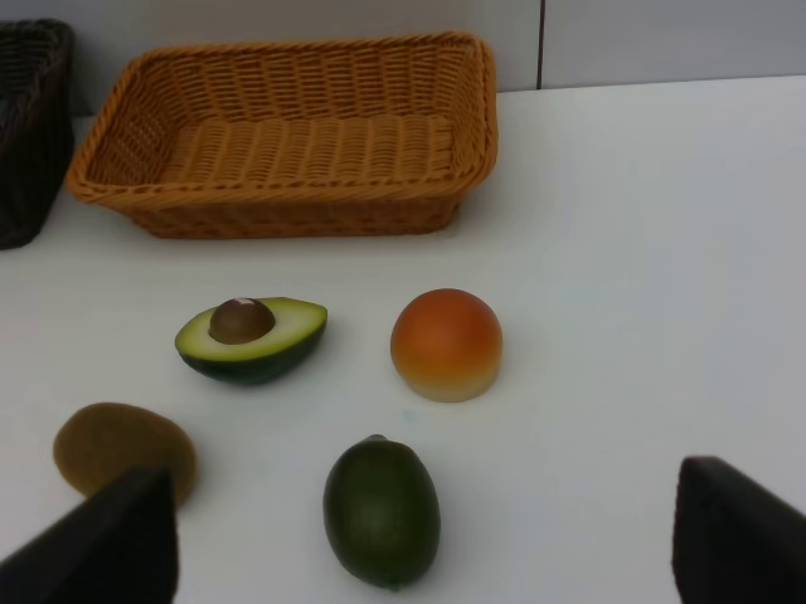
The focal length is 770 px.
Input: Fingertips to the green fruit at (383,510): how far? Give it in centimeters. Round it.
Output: 24 centimeters
